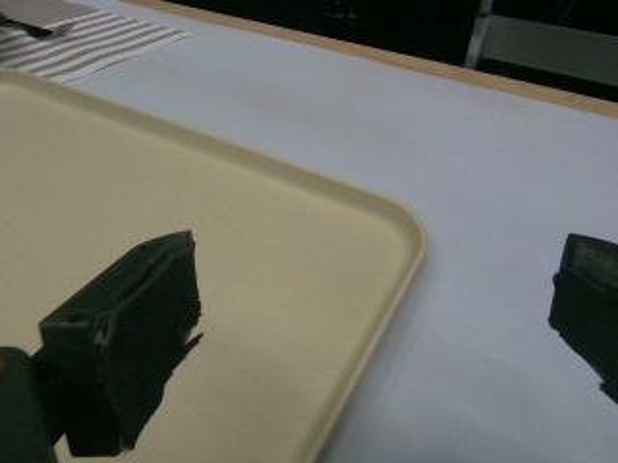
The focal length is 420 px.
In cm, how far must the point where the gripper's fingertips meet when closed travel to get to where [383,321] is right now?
7.4

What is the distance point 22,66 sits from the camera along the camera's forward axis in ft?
1.280

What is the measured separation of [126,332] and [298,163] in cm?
22.8

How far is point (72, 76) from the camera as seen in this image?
380mm

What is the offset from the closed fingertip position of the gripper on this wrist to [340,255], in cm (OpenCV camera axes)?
(0.2, 0.6, 10.7)

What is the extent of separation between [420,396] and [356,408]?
26 millimetres

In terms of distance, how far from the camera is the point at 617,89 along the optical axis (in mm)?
1383

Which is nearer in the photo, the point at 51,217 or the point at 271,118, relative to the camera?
the point at 51,217

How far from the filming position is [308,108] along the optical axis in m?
0.344

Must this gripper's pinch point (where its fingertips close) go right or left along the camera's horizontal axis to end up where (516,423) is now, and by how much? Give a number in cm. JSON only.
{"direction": "right", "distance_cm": 6.5}

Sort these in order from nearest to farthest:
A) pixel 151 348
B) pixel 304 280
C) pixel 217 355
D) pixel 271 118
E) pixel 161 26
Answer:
1. pixel 151 348
2. pixel 217 355
3. pixel 304 280
4. pixel 271 118
5. pixel 161 26

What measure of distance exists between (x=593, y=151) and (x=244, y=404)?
1.001ft

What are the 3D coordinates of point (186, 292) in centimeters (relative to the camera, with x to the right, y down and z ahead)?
(-2.4, 1.2, 8.5)

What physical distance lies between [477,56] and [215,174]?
154.2 cm

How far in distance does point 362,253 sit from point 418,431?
0.300ft

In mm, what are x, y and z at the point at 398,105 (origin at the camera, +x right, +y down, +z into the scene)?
(76, -107, 351)

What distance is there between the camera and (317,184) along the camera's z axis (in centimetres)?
25.0

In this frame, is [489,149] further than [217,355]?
Yes

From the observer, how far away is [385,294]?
0.654ft

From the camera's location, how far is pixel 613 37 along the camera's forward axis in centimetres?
124.4

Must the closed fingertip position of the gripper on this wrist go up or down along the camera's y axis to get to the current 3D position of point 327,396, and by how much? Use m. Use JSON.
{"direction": "down", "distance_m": 0.058}

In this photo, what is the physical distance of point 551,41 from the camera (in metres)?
1.350

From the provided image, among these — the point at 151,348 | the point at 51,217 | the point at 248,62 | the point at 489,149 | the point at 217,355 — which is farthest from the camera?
the point at 248,62

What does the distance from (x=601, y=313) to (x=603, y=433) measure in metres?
0.117

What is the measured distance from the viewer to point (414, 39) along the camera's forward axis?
5.370 ft

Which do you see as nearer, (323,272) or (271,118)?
(323,272)

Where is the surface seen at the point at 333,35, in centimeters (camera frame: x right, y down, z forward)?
(10.0, -79.6, 169.5)
